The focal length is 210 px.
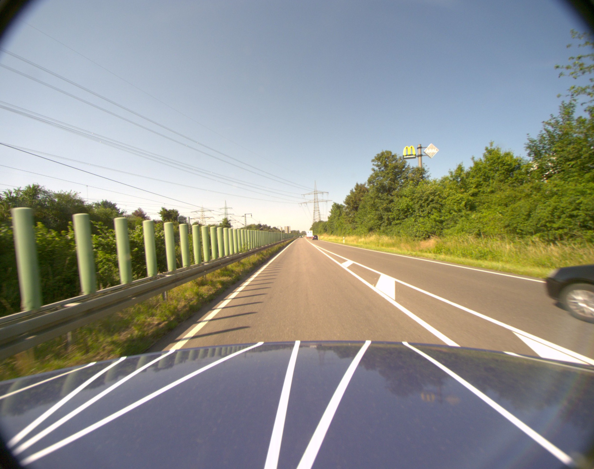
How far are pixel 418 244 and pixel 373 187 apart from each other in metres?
11.6

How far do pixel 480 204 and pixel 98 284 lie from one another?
20.9 meters

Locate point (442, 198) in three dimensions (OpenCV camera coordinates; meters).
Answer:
(12.56, -3.36, 18.16)

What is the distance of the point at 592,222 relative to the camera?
8.08m

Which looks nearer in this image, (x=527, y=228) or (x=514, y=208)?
(x=527, y=228)

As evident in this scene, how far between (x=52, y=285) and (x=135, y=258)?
2.92 metres

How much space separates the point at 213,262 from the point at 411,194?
18225 mm

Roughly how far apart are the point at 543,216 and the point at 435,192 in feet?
29.6

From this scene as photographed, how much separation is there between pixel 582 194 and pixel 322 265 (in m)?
11.0

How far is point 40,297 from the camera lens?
424 cm

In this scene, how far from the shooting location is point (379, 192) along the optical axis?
24419mm

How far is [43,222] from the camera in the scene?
26756 mm

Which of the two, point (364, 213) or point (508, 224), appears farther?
point (364, 213)

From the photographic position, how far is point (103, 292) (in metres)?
5.77

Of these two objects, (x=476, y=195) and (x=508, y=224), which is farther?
(x=476, y=195)

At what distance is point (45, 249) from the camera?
4.82 metres

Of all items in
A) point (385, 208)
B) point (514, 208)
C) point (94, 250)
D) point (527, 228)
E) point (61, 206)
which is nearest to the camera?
point (94, 250)

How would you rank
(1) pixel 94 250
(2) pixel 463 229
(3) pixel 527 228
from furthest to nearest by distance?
1. (2) pixel 463 229
2. (3) pixel 527 228
3. (1) pixel 94 250

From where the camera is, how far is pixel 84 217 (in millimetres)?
32455

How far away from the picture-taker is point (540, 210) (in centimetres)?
946

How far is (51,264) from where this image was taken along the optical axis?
15.8 ft

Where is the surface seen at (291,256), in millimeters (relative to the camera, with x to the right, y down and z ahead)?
(-516, 1522, 16269)

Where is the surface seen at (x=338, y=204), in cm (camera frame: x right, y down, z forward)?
(1195, -966, 6240)
